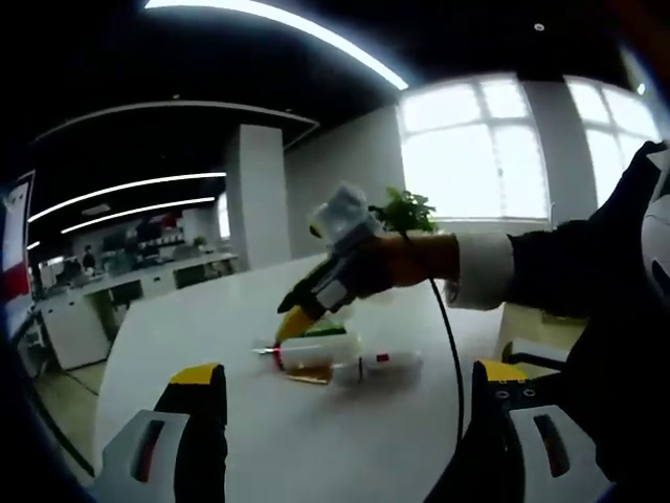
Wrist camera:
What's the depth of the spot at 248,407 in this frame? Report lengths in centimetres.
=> 21.9 cm
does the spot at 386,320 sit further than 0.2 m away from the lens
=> Yes
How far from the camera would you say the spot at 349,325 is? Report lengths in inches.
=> 17.4 in
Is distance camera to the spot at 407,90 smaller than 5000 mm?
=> Yes
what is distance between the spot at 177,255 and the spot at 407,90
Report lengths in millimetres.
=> 4892 mm
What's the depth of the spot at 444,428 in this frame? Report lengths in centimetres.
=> 16.7 cm
